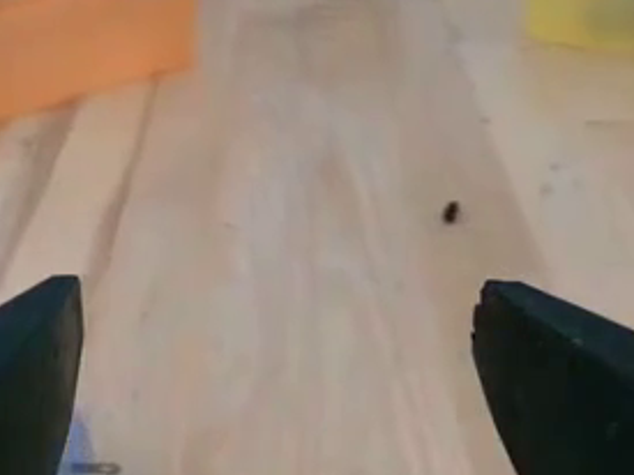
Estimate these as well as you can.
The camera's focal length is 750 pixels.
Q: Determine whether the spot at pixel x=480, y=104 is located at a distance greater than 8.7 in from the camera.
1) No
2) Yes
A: 2
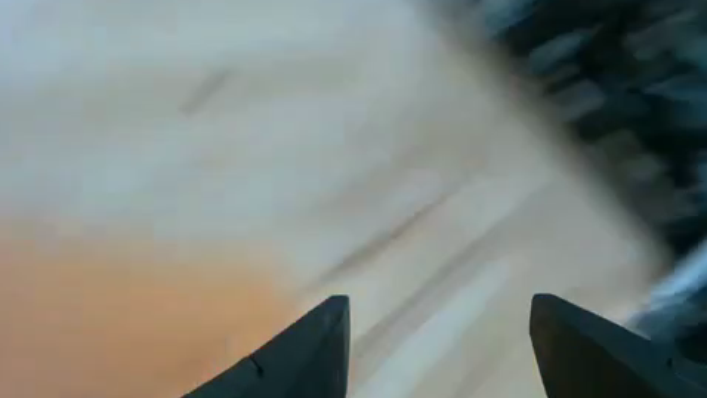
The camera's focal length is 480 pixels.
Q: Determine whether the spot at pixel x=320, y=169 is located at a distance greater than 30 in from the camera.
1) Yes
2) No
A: 2
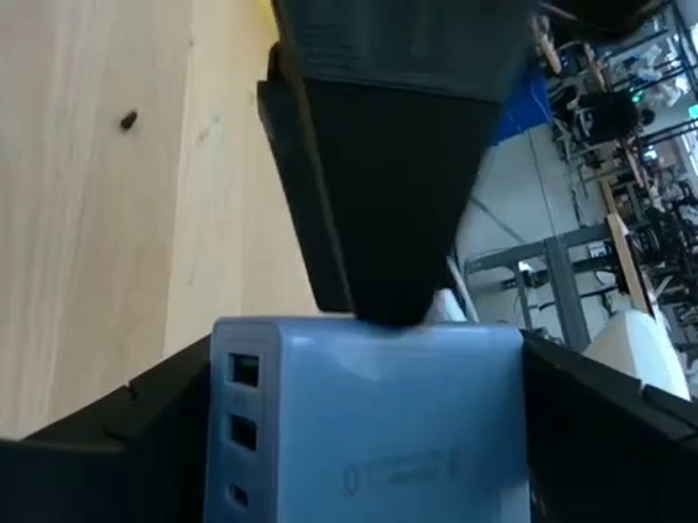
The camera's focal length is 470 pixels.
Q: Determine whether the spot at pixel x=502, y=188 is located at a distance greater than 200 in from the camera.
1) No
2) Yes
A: 1
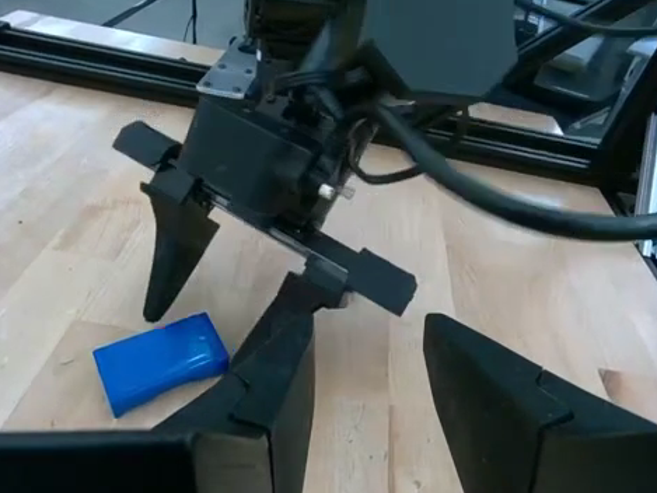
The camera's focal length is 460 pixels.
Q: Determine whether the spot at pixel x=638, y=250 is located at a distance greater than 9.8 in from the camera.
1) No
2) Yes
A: 2
